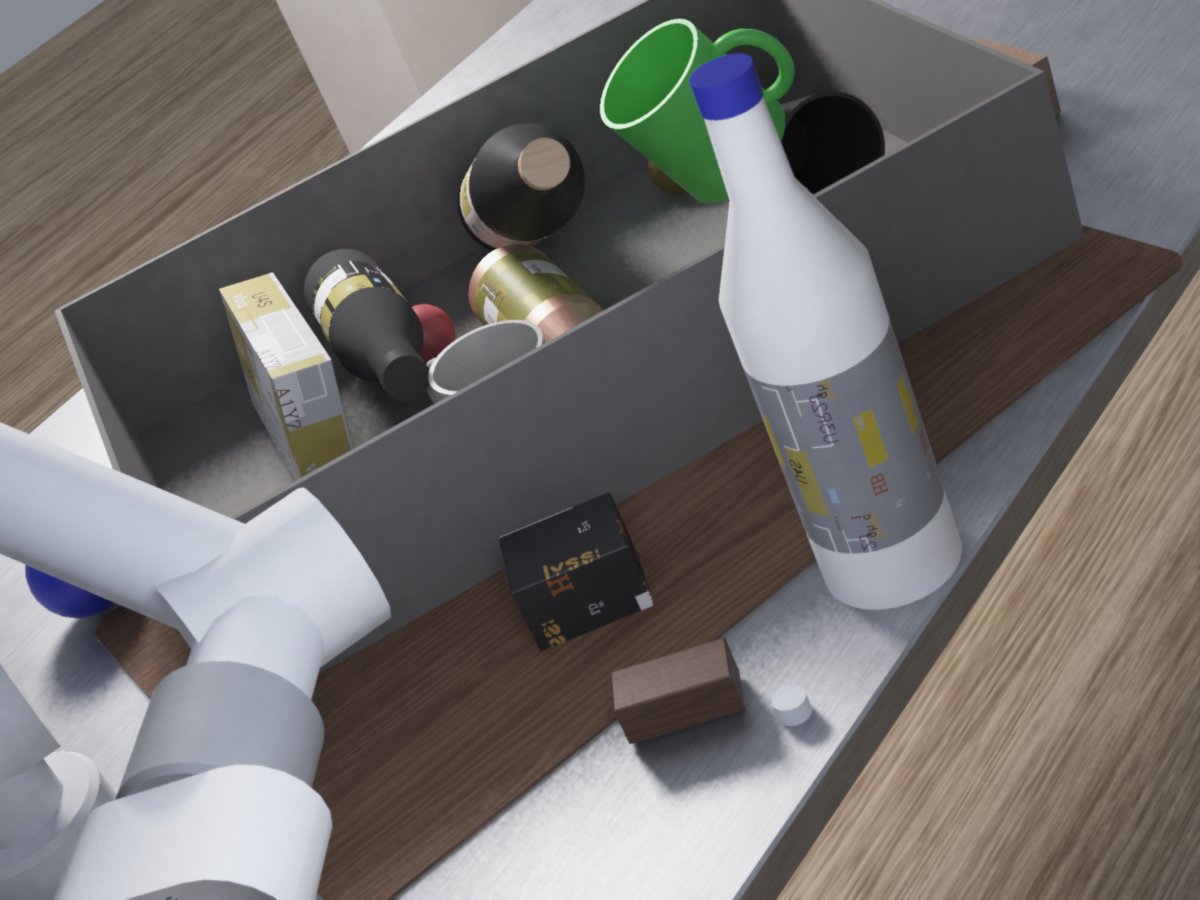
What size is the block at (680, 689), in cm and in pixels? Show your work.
Actual span: about 6.6 cm
Edges: (614, 710), (739, 672)
Span in pixels = sqrt((739 - 614)^2 + (710 - 672)^2) = 131 px
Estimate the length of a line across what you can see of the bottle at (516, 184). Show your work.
Actual span: about 7.4 cm
Edges: (487, 140), (550, 234)
Span in pixels = sqrt((550 - 487)^2 + (234 - 140)^2) = 113 px
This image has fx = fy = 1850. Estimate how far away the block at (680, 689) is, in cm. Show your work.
Depth = focal length * actual span / span in pixels = 1850 * 6.6 / 131 = 93.2 cm
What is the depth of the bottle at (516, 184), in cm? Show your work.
Depth = focal length * actual span / span in pixels = 1850 * 7.4 / 113 = 121.2 cm
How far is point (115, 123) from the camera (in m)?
4.986
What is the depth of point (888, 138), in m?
1.365
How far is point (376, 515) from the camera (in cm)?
106.6
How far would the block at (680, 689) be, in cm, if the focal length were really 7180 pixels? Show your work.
Depth = focal length * actual span / span in pixels = 7180 * 6.6 / 131 = 361.7 cm
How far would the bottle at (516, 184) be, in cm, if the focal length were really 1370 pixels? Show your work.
Depth = focal length * actual span / span in pixels = 1370 * 7.4 / 113 = 89.7 cm
